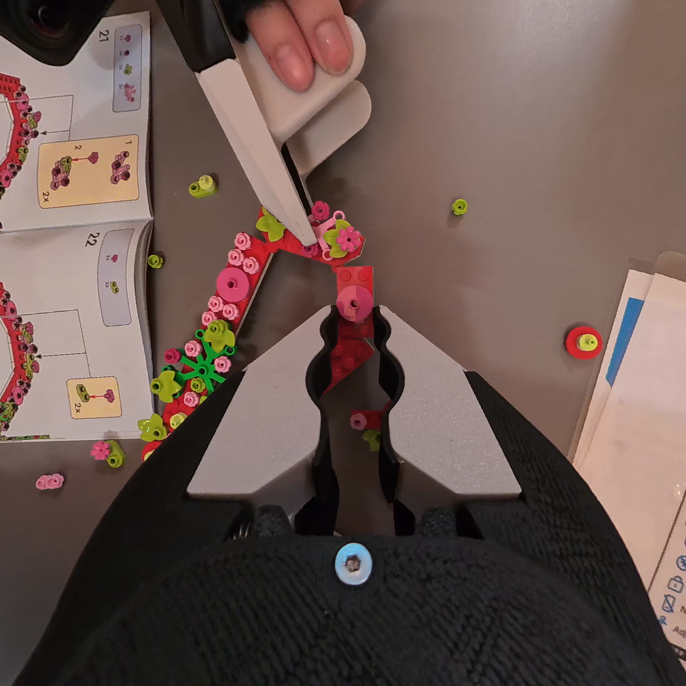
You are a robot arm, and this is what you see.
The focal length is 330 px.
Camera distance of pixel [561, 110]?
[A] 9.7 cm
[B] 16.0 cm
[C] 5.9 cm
B
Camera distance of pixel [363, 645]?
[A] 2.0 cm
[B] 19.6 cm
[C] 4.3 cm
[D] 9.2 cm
C
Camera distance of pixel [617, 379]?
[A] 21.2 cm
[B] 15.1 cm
B
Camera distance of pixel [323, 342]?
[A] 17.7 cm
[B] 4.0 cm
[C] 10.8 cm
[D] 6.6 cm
C
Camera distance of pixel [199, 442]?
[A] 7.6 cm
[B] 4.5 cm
A
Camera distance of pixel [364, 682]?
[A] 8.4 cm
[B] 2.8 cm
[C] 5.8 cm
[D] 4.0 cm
D
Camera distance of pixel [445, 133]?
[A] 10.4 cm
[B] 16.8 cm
B
